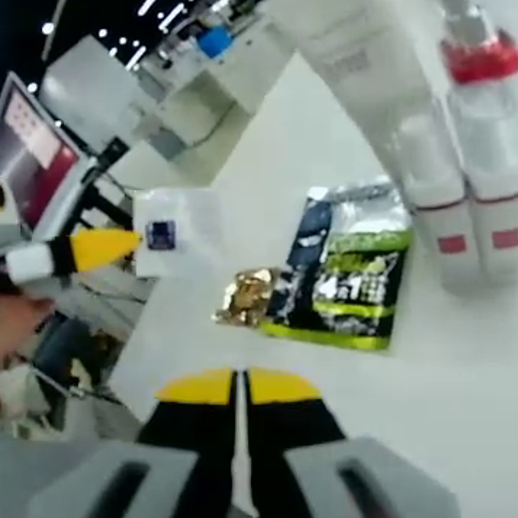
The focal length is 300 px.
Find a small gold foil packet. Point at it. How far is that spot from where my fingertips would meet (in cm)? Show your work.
Where the fingertips would meet: at (267, 358), depth ≈ 12.8 cm
Small gold foil packet: at (244, 296), depth ≈ 29.6 cm
Ahead = object depth - fingertip depth = 29.6 - 12.8 = 16.8 cm
Right of the fingertips ≈ -0.9 cm
Down from the fingertips ≈ 0.6 cm
Straight-line distance = √(ahead² + right² + down²) = √(16.8² + (-0.9)² + 0.6²) = 16.8 cm
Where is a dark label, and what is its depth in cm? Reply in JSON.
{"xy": [167, 235], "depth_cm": 20.5}
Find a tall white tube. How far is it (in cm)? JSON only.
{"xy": [447, 215], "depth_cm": 11.6}
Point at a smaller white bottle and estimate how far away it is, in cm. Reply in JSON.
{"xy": [430, 186], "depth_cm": 11.0}
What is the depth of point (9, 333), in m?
0.193
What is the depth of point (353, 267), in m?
0.225
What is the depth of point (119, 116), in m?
3.833
